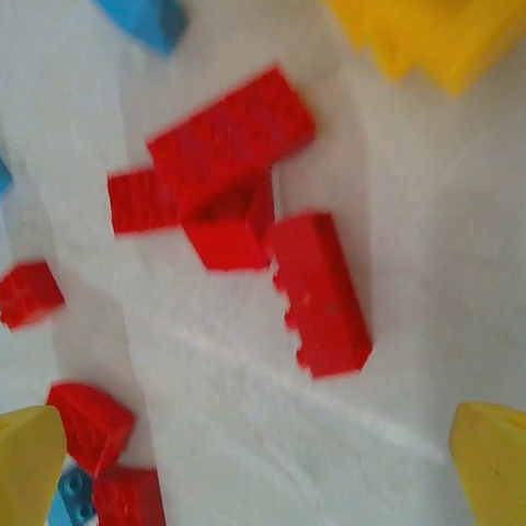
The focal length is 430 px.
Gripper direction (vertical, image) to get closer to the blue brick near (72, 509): down.
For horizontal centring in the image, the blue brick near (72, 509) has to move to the right.
